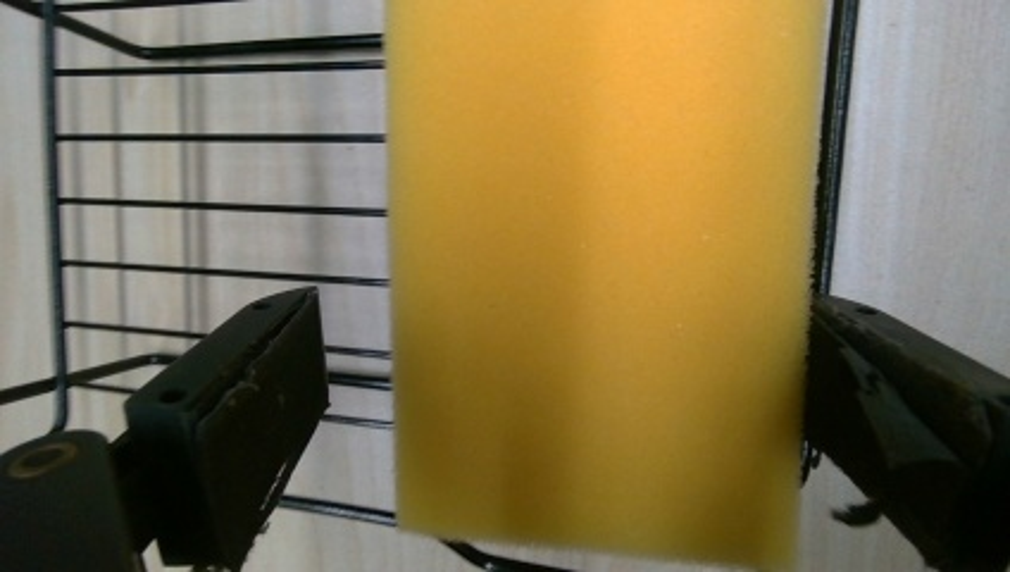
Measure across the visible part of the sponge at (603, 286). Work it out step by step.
Actual span ~ 6.9 cm
Edges: (391, 286), (808, 286)
Span in the image = 808 - 391 = 417 px
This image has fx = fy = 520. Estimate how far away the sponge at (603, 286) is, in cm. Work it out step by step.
Depth = focal length * actual span / span in the image = 520 * 6.9 / 417 = 8.6 cm
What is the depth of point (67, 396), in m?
0.15
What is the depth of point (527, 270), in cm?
8.6
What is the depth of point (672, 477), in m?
0.09
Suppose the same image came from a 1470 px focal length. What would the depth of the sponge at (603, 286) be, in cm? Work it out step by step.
Depth = focal length * actual span / span in the image = 1470 * 6.9 / 417 = 24.3 cm
